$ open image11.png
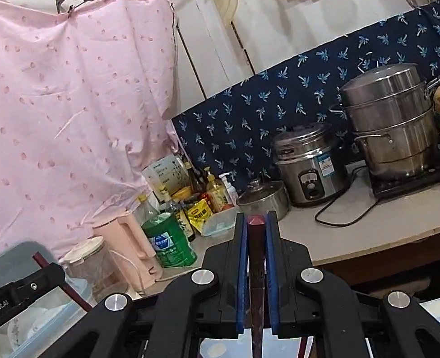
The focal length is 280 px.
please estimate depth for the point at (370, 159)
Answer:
~77.3 cm.
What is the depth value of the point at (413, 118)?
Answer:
~62.5 cm.
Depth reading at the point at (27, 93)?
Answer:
~72.5 cm.
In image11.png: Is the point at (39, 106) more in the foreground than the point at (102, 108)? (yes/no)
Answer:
Yes.
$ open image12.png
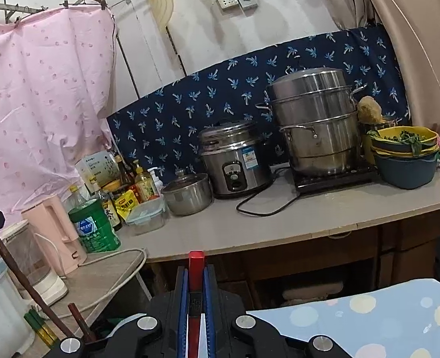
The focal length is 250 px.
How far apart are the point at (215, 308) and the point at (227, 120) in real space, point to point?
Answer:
~106.6 cm.
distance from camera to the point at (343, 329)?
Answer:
~29.5 cm.
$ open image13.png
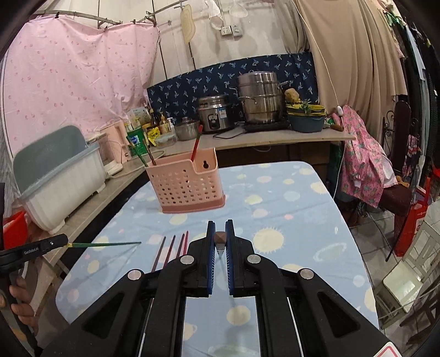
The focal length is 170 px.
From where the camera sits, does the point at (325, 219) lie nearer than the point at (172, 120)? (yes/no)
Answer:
Yes.
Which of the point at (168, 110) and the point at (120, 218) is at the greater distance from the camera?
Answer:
The point at (168, 110).
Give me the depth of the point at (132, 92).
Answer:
~109.5 cm.
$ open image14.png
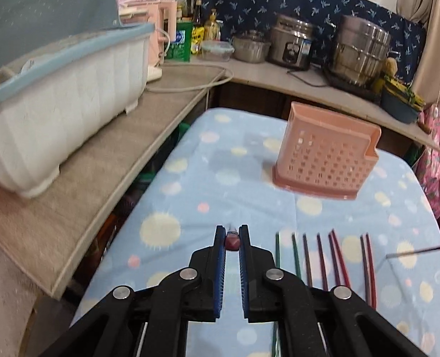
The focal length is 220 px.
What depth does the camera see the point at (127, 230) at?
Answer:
~30.8 cm.
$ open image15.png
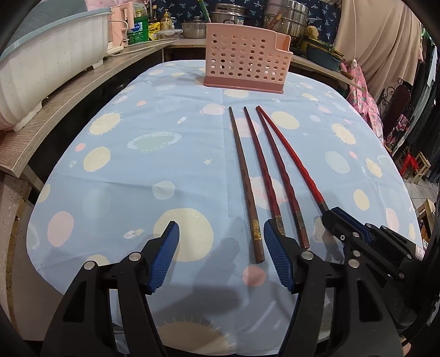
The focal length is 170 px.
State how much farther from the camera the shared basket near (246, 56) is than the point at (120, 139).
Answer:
~6.2 cm.
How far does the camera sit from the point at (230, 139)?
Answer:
~22.0 cm.
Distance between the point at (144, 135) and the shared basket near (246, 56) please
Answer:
~24.9 cm.
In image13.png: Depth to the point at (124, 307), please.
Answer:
~4.1 cm.
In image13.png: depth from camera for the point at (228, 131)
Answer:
~113.9 cm.
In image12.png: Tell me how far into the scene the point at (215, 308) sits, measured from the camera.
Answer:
~8.1 cm.
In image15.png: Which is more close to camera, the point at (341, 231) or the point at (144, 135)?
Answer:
The point at (341, 231).
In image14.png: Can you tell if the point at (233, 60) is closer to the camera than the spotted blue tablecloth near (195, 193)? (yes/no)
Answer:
No.
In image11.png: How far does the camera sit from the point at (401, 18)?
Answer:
~78.8 cm.
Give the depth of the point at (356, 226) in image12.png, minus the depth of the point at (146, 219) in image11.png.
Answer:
-60.4 cm.
